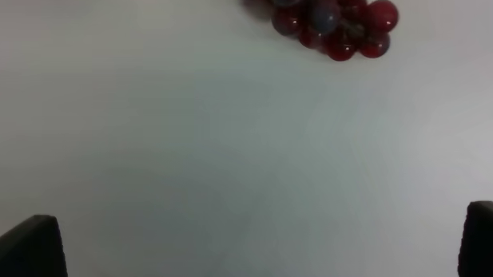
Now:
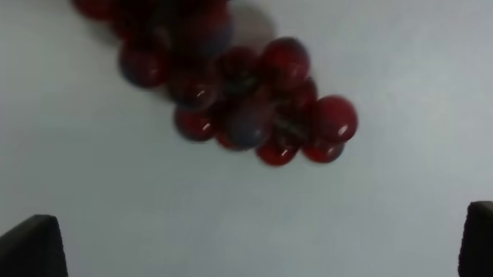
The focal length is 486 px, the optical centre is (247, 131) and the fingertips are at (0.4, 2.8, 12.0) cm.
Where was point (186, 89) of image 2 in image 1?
out of view
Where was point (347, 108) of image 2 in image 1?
[390, 7]
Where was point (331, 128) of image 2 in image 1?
[380, 20]
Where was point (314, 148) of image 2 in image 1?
[368, 45]
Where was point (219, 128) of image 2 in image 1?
[303, 23]
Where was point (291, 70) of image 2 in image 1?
out of view
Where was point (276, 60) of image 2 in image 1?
out of view
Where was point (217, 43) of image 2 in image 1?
out of view
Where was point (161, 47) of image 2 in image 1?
out of view
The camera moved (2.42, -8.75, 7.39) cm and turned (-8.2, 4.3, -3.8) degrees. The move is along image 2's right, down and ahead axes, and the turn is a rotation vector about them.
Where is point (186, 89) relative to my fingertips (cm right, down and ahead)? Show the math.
In image 1: out of view, so can't triangulate
Depth ≈ 15.2 cm
Right of the camera = (x − centre x) × depth ÷ focal length = (186 − 247) × 15.2 ÷ 486 = -1.9 cm
Down from the camera = (y − centre y) × depth ÷ focal length = (89 − 131) × 15.2 ÷ 486 = -1.3 cm
From the fingertips = (right, down, depth) − fingertips = (-1.9, -1.3, 15.2) − (0.4, 2.8, 12.0) = (-2.3, -4.1, 3.2) cm
Would closing now pinch that exact spot? no
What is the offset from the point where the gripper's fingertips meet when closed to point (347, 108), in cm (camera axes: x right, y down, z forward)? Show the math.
In image 1: (390, 7)
Lens distortion: small
Without the rotation = (390, 7) rotated by (8.2, -4.3, 3.8) degrees = (367, -58)
Shift in y = -58 − 108 = -166 px
Pixels from centre = -58 − 131 = -189 px
Depth = (focal length × move down − pixels from centre × move ahead) ÷ shift = (486 × (-8.75) − (-189) × 7.39) ÷ (-166) = (-4252.5 − (-1396.71)) ÷ (-166) = -2855.79 ÷ (-166) = 17.2 cm
Right of the camera = (x − centre x) × depth ÷ focal length = (347 − 247) × 17.2 ÷ 486 = 3.5 cm
Down from the camera = (y − centre y) × depth ÷ focal length = (108 − 131) × 17.2 ÷ 486 = -0.8 cm
From the fingertips = (right, down, depth) − fingertips = (3.5, -0.8, 17.2) − (0.4, 2.8, 12.0) = (3.1, -3.6, 5.2) cm
Would closing now pinch that exact spot? no
